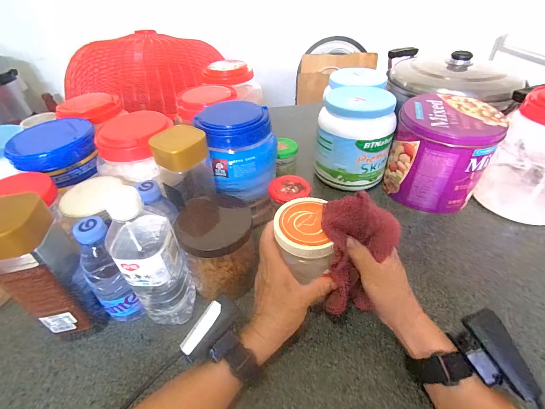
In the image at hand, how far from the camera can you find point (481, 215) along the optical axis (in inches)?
20.90

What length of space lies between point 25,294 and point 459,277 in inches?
21.69

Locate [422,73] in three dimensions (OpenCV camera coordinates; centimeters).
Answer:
(31.7, -28.1, 61.1)

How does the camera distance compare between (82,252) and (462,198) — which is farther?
(462,198)

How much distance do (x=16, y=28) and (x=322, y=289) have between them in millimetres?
1569

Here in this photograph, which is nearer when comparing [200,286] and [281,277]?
[281,277]

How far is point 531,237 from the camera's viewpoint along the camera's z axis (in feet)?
1.605

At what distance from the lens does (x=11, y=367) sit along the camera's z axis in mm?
346

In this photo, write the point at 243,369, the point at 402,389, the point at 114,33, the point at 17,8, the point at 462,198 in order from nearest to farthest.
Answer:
the point at 243,369
the point at 402,389
the point at 462,198
the point at 17,8
the point at 114,33

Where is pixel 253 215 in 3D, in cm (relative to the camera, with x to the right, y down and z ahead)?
(-3.5, 1.7, 49.3)

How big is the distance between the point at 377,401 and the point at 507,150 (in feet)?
1.409

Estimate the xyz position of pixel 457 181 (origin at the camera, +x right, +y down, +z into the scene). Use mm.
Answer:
(300, -39, 483)

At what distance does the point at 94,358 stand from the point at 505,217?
2.211 feet

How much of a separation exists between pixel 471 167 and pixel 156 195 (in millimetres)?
476

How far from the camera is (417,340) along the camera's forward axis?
314 mm

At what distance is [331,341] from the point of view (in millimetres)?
368

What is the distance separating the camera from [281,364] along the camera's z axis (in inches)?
13.84

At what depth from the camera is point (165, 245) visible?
0.984 ft

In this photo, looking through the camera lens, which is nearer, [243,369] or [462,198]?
[243,369]

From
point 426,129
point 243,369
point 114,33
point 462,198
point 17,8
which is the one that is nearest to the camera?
point 243,369

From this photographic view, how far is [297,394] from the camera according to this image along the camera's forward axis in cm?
33.0

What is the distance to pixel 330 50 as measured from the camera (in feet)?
3.930

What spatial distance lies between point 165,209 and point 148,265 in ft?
0.328
